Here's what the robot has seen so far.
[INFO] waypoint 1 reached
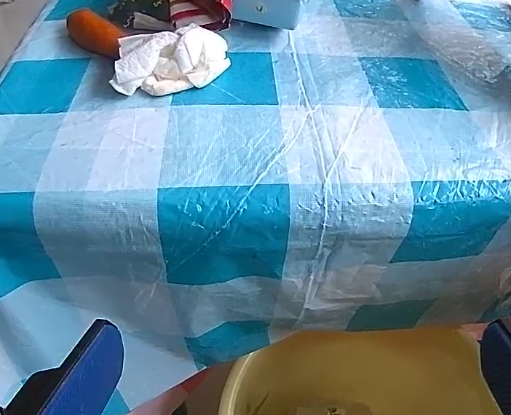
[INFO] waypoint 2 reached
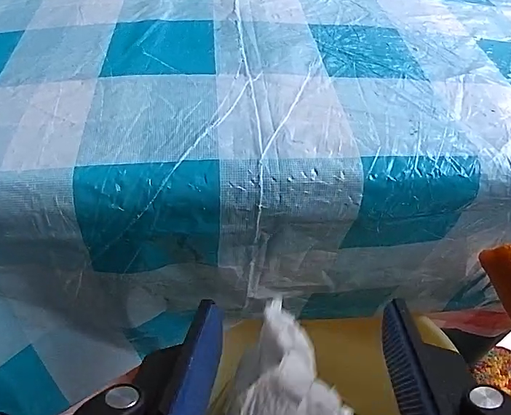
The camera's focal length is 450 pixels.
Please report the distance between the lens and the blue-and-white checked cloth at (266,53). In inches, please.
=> 8.3 in
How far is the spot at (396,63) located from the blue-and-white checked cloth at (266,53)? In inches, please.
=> 2.7 in
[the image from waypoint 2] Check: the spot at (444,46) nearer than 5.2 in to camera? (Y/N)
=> N
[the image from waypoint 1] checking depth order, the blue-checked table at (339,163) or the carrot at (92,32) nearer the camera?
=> The blue-checked table
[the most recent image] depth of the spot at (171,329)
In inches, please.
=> 9.6 in
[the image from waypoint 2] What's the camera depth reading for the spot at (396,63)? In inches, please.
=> 8.5 in
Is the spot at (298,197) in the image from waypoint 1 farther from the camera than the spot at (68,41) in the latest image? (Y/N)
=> N
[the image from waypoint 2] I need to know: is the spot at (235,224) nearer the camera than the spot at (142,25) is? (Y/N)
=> Y
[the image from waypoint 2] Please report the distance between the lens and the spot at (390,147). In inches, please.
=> 6.8 in
